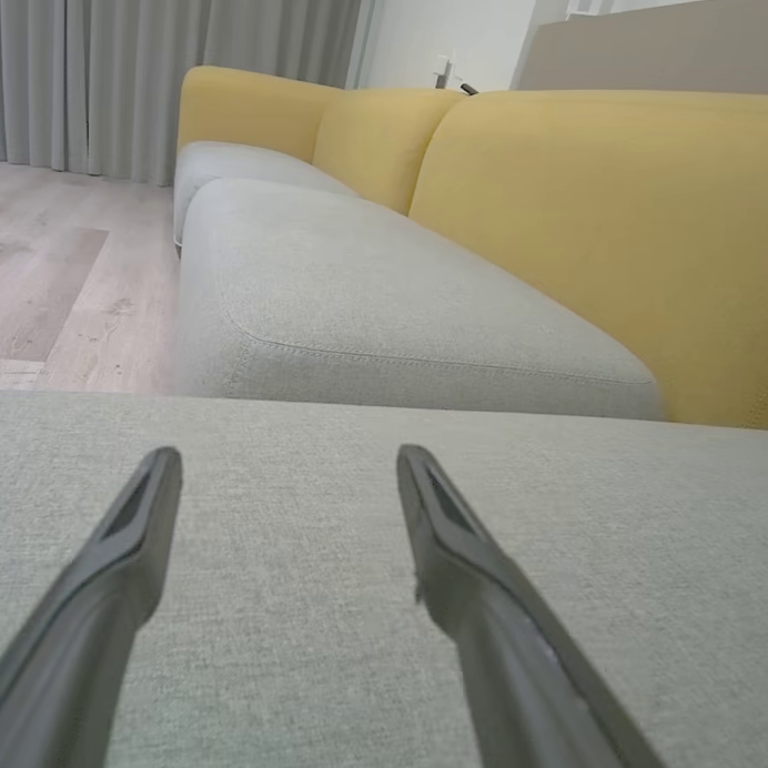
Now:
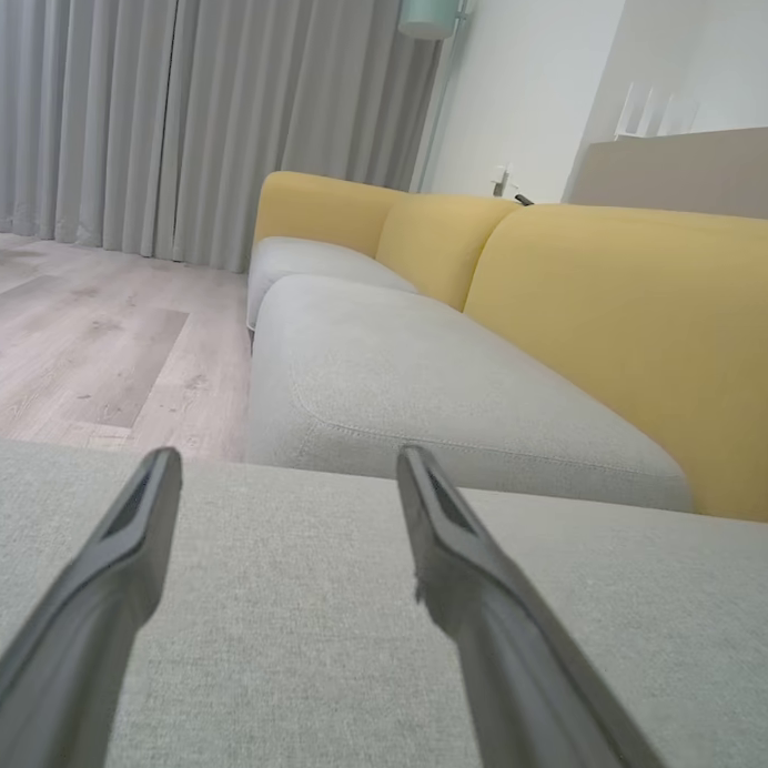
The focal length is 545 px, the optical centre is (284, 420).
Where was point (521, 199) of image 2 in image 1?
[466, 88]
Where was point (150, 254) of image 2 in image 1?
[62, 168]
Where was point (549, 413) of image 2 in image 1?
[515, 318]
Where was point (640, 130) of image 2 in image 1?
[593, 7]
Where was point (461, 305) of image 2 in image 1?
[405, 209]
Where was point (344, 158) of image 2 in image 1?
[273, 51]
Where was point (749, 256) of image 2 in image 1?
[730, 132]
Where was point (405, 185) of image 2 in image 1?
[341, 81]
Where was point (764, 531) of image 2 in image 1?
[763, 439]
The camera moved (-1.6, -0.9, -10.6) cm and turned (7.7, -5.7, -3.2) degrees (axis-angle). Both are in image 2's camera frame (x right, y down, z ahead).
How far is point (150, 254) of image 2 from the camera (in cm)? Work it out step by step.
Same point in image 1: (62, 168)
Lens distortion: small
Corrected for the turn = (62, 168) rotated by (-7.7, 5.7, 3.2) degrees = (143, 249)
Parallax in x = 143 - 150 = -7 px, too small to triangulate
Depth ~ 346.1 cm
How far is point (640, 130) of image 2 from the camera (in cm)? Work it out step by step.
Same point in image 1: (593, 7)
Lens distortion: too large to triangulate
Depth ~ 157.6 cm
